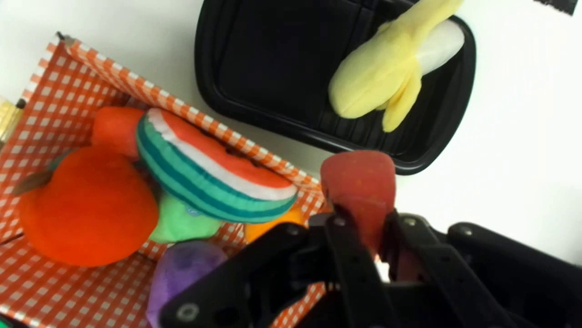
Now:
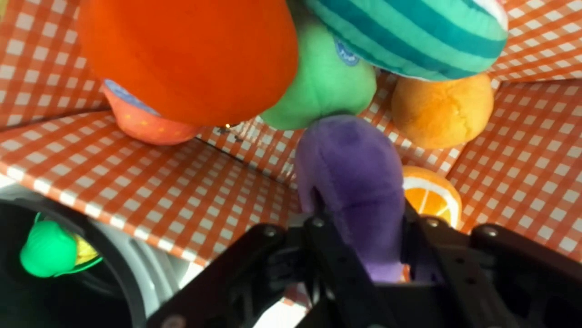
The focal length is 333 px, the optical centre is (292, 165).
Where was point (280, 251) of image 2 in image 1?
on the gripper
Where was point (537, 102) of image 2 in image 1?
hidden
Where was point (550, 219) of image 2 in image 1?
hidden
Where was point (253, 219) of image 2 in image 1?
[134, 306]
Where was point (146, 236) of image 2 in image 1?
out of view
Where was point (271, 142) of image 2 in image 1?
hidden
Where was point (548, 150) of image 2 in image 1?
hidden
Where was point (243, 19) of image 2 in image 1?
[107, 225]
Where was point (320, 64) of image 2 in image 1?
[174, 217]
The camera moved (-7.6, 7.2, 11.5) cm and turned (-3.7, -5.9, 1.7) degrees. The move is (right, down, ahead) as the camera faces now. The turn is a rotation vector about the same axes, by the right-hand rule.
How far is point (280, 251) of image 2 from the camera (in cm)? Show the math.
In image 1: it moves with the camera, so can't triangulate
Estimated depth ≈ 11.6 cm
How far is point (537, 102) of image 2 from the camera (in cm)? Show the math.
In image 1: hidden, so can't triangulate
Estimated depth ≈ 20.1 cm
